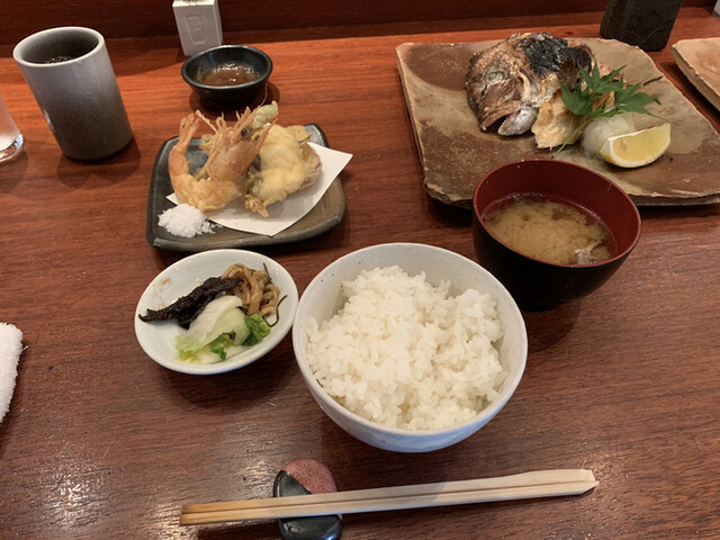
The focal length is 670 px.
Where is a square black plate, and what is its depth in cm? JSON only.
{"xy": [232, 236], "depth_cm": 47.0}
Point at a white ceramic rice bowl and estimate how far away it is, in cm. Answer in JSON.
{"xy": [434, 272], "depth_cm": 38.9}
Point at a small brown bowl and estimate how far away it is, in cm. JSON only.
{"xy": [536, 270], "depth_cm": 37.3}
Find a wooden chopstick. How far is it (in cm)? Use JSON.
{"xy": [396, 496], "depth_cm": 33.2}
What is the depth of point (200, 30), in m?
0.666
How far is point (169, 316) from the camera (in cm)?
39.9
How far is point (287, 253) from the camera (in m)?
0.468
